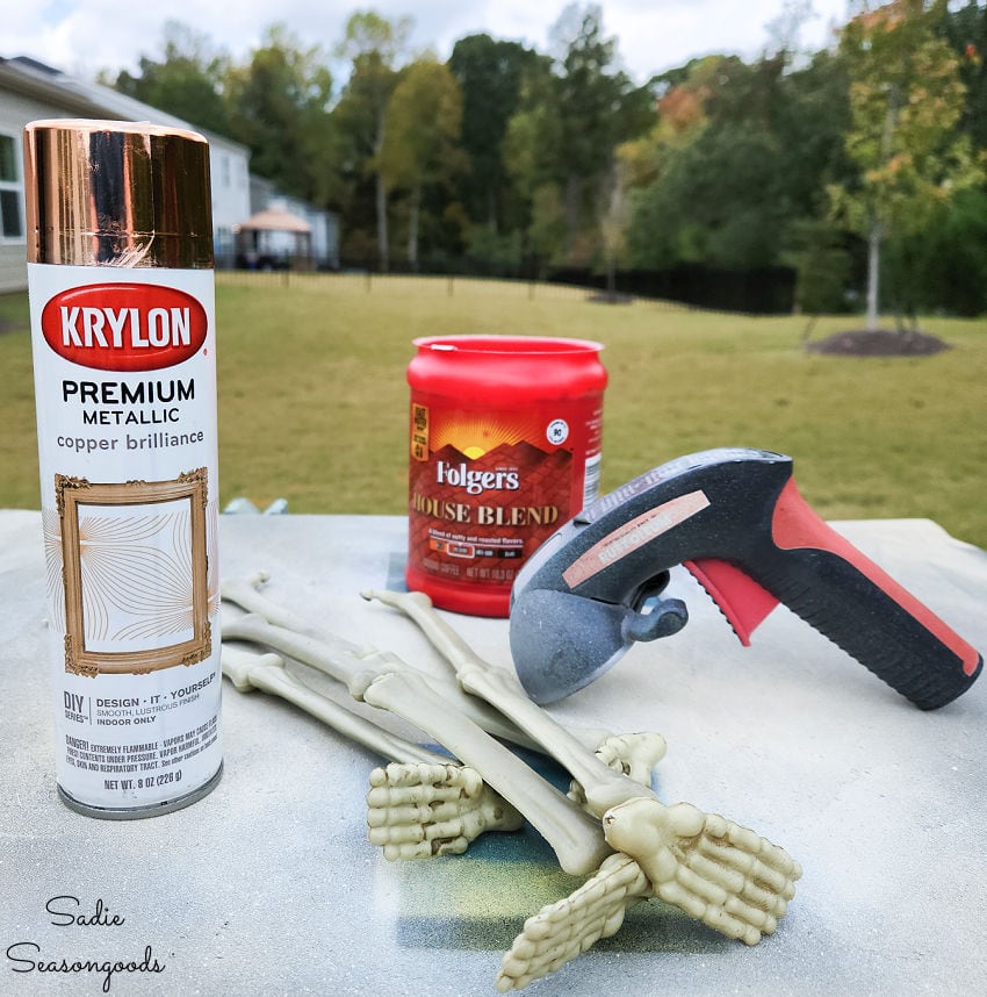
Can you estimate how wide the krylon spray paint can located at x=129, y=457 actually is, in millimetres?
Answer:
52
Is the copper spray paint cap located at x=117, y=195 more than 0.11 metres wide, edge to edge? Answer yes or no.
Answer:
No
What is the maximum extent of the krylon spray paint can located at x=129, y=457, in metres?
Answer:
0.203
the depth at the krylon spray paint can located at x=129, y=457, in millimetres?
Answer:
445
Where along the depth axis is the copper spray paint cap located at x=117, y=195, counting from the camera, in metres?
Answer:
0.424
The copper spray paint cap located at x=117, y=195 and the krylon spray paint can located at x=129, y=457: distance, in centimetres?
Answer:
7.5
